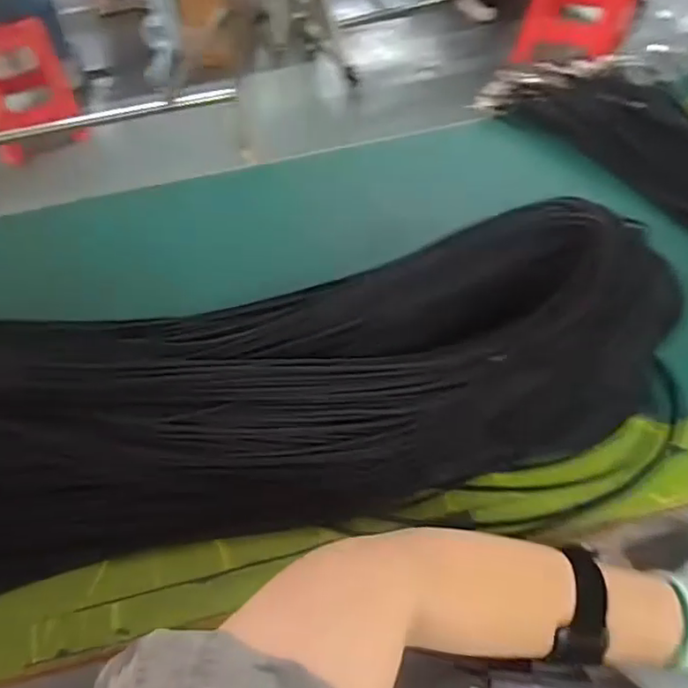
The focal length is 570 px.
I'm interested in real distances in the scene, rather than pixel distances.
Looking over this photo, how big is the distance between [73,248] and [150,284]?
0.13 metres

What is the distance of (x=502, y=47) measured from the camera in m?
2.56

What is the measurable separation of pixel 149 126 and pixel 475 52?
1.40 m

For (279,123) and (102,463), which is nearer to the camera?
(102,463)

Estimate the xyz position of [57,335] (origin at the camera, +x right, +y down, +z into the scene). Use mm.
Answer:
(-265, -6, 500)

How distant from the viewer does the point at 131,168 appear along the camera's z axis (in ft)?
6.73

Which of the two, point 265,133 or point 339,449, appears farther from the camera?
point 265,133

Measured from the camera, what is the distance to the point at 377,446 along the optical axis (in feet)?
1.54

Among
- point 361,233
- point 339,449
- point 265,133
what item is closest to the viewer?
point 339,449

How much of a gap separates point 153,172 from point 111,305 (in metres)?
1.44

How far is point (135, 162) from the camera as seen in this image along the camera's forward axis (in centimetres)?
204.8

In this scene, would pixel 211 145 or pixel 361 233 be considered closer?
pixel 361 233

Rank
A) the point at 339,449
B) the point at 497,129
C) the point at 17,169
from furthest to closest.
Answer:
the point at 17,169 → the point at 497,129 → the point at 339,449

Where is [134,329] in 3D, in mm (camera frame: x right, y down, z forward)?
(-205, -12, 534)

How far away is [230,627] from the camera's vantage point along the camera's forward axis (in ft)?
0.89

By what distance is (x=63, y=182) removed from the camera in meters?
1.99

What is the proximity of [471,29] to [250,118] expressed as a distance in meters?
1.04

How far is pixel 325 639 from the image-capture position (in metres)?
0.28

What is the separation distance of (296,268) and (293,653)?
0.77 metres

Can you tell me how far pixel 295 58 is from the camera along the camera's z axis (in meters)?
2.62

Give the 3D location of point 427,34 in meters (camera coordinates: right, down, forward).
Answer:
(0.309, -1.227, 2.479)

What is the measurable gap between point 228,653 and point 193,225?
764mm

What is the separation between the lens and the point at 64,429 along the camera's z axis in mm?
502
